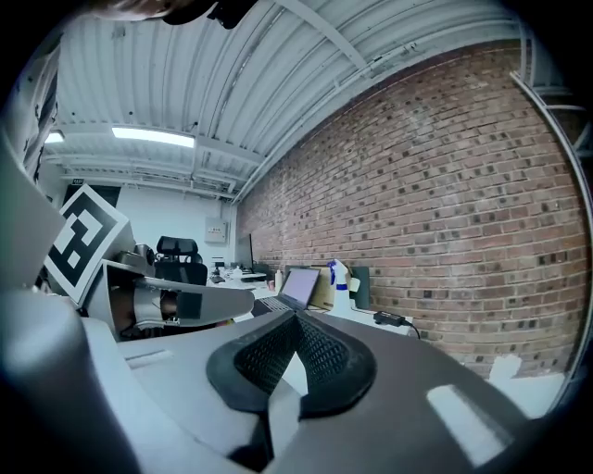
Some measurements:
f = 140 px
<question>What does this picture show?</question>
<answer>A wide-angle view past a gripper's dark fingers shows a room with a brick wall, a white metal ceiling, an office chair and an open laptop on a work surface.</answer>
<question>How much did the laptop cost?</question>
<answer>The photo can't tell that.</answer>
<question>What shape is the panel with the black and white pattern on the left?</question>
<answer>Square</answer>
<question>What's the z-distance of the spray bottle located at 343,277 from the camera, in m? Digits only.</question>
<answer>0.37</answer>
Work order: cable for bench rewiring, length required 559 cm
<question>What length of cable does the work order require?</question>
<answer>559 cm</answer>
